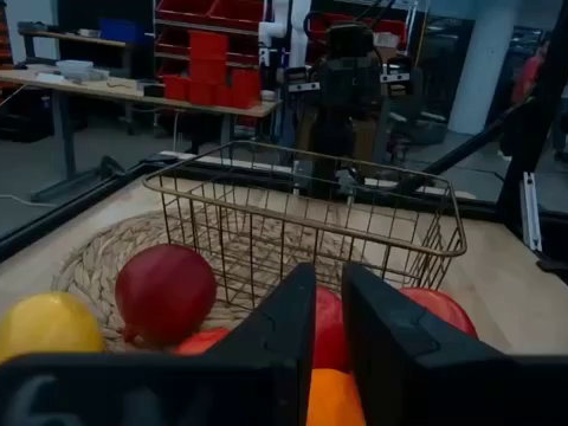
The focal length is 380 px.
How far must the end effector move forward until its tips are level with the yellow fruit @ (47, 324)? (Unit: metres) 0.122 metres
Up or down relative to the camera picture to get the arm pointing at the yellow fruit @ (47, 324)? down
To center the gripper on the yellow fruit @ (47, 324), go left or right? left
